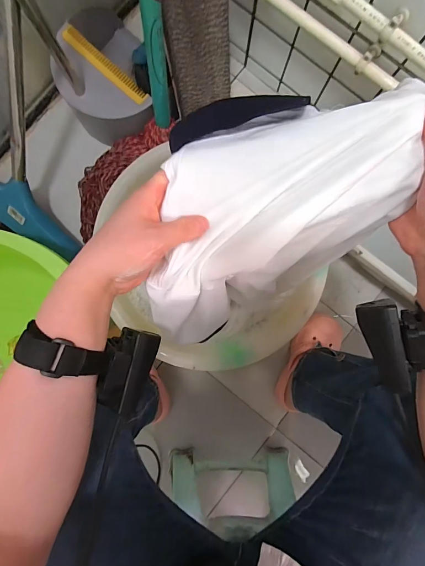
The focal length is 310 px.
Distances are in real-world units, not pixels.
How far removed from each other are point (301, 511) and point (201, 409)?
0.34 m

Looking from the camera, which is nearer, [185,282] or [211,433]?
[185,282]

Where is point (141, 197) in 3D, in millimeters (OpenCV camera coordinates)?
(-56, -68, 244)

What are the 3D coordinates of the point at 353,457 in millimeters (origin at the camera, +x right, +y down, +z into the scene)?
(158, 196, 348)

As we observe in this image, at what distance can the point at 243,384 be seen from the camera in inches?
28.36

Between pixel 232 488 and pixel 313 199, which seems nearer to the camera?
pixel 313 199

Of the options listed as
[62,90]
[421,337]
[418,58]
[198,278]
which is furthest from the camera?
[62,90]

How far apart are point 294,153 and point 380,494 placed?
0.34 meters

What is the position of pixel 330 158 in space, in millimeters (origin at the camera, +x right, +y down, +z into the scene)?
(87, -92, 227)

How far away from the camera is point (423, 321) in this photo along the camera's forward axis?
237mm

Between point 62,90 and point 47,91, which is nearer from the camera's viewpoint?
point 62,90

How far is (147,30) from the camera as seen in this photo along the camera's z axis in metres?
0.47

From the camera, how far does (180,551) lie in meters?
0.35

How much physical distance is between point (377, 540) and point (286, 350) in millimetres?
408

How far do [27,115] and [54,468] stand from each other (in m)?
0.77

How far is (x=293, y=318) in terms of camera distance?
58.7cm

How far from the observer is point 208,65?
1.939 feet

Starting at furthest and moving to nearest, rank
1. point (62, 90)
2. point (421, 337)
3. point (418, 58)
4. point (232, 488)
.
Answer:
point (232, 488) > point (62, 90) > point (418, 58) > point (421, 337)

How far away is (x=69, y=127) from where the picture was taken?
0.73 m

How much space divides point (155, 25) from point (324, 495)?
26.66 inches

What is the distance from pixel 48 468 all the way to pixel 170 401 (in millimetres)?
503

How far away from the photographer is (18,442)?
21.2 centimetres

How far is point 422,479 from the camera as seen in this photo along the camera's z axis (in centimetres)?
28.2
